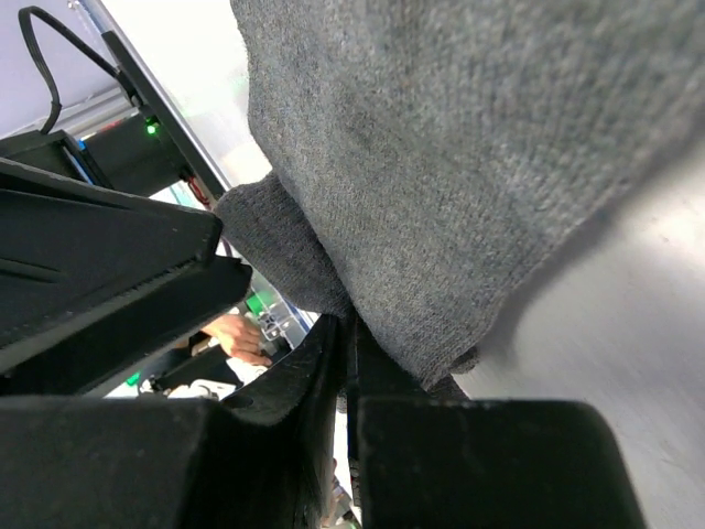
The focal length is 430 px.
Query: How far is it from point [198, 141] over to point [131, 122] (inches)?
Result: About 2.8 in apart.
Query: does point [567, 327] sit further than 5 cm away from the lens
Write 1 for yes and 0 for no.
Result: 1
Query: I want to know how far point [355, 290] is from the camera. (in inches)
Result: Roughly 4.5 in.
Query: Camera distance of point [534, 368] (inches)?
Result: 3.3 in.
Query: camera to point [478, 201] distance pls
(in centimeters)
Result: 6.8 cm, roughly.
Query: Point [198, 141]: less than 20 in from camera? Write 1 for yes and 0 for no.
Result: 1
